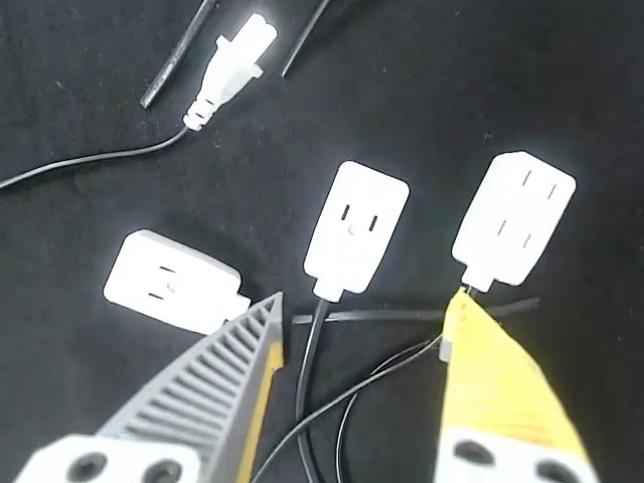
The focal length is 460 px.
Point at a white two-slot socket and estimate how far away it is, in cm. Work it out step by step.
Position in the image: (521, 198)
Opposite edges: (476, 287), (541, 161)
Span in the image = √((541 − 476)² + (287 − 161)²) = 142 px
Real span ≈ 5.5 cm
Distance = focal length × real span ÷ span in the image = 460 × 5.5 ÷ 142 = 17.8 cm
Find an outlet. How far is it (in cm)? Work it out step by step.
Position in the image: (162, 279)
Opposite edges: (166, 322), (195, 250)
Span in the image = √((195 − 166)² + (322 − 250)²) = 78 px
Real span ≈ 3.1 cm
Distance = focal length × real span ÷ span in the image = 460 × 3.1 ÷ 78 = 18.3 cm
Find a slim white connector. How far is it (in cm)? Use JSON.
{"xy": [233, 67], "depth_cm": 17.9}
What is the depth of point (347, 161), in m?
0.20
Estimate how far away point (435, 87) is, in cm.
19.5
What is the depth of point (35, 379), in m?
0.20
